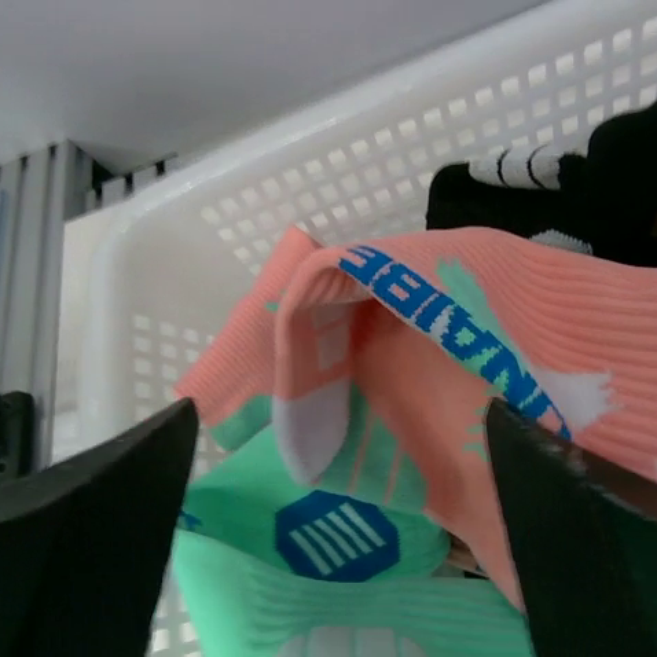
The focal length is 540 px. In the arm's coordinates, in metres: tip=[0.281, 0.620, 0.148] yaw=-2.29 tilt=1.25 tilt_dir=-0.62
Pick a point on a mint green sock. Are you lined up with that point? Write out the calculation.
Mint green sock: at (316, 535)
Where the gripper would land if it went straight down: (392, 442)
Gap right in the image ≈ -0.034 m
Gap up in the image ≈ -0.032 m
Image right, in the arm's axes = (cos(yaw), sin(yaw)) = (cos(-2.29), sin(-2.29)) = (-0.659, -0.752)
Image up, in the arm's axes = (-sin(yaw), cos(yaw)) = (0.752, -0.659)
Move = gap right * image right + gap up * image up = -0.034 * (-0.659, -0.752) + (-0.032) * (0.752, -0.659) = (-0.002, 0.047) m
New position = tip + move = (0.281, 0.620) + (-0.002, 0.047) = (0.279, 0.667) m
Length of the move = sqrt((-0.002)^2 + 0.047^2) = 0.047 m
Lined up (within 0.02 m)? 0.047 >= 0.02, so no
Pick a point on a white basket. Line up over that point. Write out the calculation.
White basket: at (344, 168)
Where the gripper would land if it went straight down: (392, 442)
Gap right in the image ≈ -0.013 m
Gap up in the image ≈ 0.112 m
Image right, in the arm's axes = (cos(yaw), sin(yaw)) = (cos(-2.29), sin(-2.29)) = (-0.659, -0.752)
Image up, in the arm's axes = (-sin(yaw), cos(yaw)) = (0.752, -0.659)
Move = gap right * image right + gap up * image up = -0.013 * (-0.659, -0.752) + 0.112 * (0.752, -0.659) = (0.093, -0.064) m
New position = tip + move = (0.281, 0.620) + (0.093, -0.064) = (0.374, 0.556) m
Length of the move = sqrt(0.093^2 + (-0.064)^2) = 0.113 m
Already lined up (within 0.02 m)? 0.113 >= 0.02, so no
